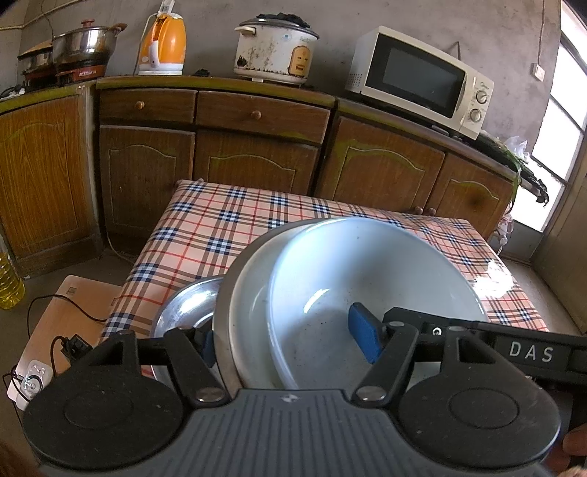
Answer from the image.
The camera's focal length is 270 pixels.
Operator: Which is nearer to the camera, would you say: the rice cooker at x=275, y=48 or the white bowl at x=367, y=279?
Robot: white bowl
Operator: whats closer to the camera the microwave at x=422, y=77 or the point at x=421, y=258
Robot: point at x=421, y=258
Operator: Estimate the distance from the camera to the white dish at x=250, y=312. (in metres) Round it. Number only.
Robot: 0.10
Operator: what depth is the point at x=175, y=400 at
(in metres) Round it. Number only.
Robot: 0.05
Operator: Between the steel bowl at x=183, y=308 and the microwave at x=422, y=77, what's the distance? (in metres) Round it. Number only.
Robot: 0.89
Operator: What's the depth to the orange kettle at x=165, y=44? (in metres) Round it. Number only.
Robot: 0.62
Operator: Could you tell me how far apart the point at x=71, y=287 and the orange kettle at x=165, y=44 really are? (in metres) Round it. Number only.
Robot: 0.76
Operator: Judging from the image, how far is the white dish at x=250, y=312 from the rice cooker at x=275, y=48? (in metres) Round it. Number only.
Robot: 0.88
